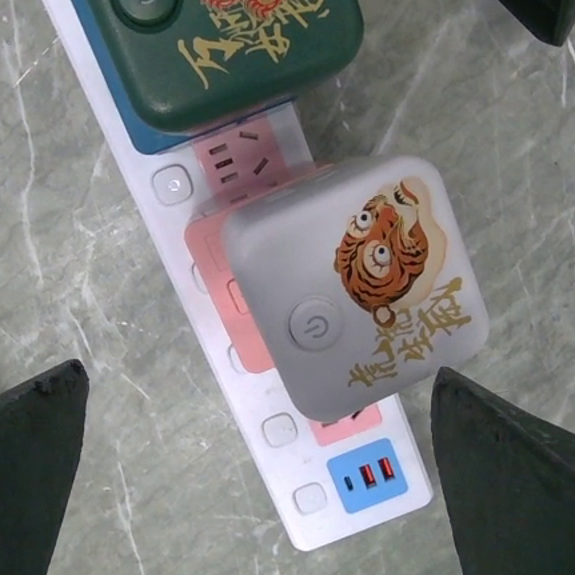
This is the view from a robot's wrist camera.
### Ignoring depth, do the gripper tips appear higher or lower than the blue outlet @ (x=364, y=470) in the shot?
higher

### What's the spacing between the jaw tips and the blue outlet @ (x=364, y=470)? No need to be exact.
6 in

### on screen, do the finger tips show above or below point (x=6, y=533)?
above

